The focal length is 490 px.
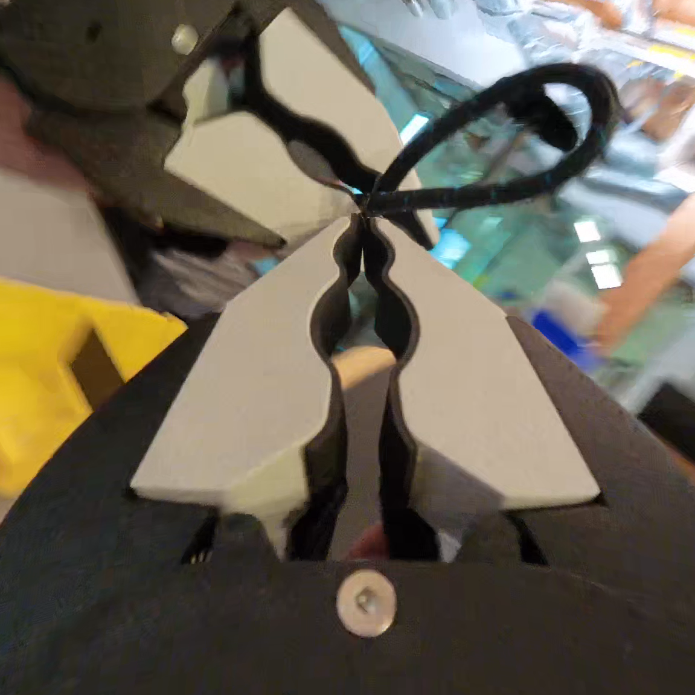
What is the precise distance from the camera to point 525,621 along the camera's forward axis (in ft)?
0.17

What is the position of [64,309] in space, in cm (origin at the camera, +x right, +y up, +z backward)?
(-36.0, 5.7, -63.3)

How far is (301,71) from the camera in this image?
139 millimetres

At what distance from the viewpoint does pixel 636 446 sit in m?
0.07

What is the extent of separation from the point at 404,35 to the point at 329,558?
4511 millimetres

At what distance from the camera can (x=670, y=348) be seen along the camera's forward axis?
3.50m

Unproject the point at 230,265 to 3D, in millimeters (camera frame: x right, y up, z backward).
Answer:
(-974, 730, -4036)

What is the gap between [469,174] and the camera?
435.4cm

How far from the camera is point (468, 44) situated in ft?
11.30

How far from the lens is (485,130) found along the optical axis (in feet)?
13.22

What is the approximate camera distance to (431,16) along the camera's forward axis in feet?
12.26

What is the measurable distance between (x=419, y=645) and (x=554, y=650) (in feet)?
0.04

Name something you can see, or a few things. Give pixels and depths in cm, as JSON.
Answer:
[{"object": "yellow block", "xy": [35, 367], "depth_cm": 65.4}]
